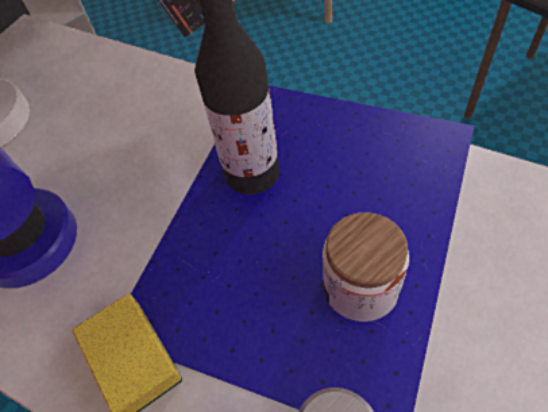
Is the distance from the camera to the bottle at (234, 85) greater than the distance to the surface at (108, 264)? Yes or no? Answer: no
Tell me: the surface at (93, 103) or the surface at (357, 359), which is nearer the camera? Answer: surface at (357, 359)
In terms of distance from the camera, does the surface at (389, 376) exceed the surface at (278, 115)? Yes or no? Answer: no
Range to the sponge at (126, 357) in metres? Digits only. Answer: 0.51
Which object, the surface at (91, 323) or the surface at (339, 400), has more distance to the camera? Answer: surface at (91, 323)
Please give distance of the bottle at (234, 85) from the sponge at (126, 357). Measure in metres. Digits only. Answer: 0.30
How far does the surface at (339, 400) sit from the surface at (389, 376) in metres? Digits only. Answer: 0.14
